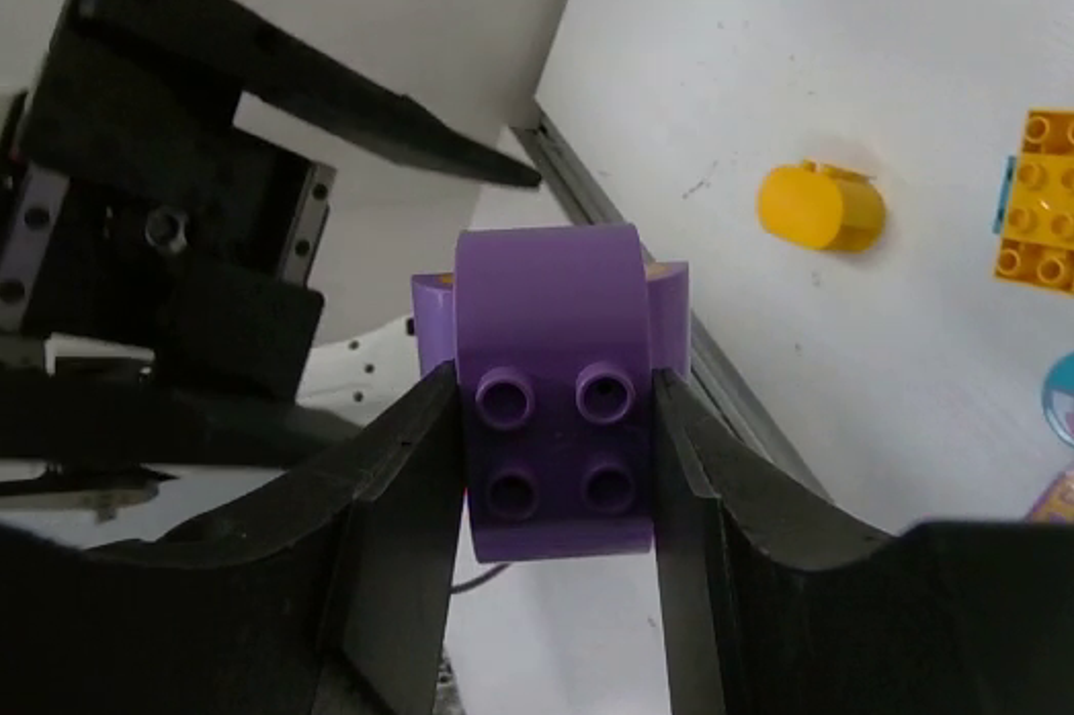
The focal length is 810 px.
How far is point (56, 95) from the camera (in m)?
0.199
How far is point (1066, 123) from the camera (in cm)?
27.8
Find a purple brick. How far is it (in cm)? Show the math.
Position in the image: (554, 312)
Opposite edges: (549, 230), (563, 556)
Span in the image = √((563 − 549)² + (556 − 230)²) = 326 px
Physical span ≈ 5.5 cm
Depth = focal length × physical span ÷ span in the image = 810 × 5.5 ÷ 326 = 13.7 cm
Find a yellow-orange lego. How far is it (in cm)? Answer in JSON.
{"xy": [1062, 220], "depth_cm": 27.5}
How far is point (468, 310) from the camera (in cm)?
12.9
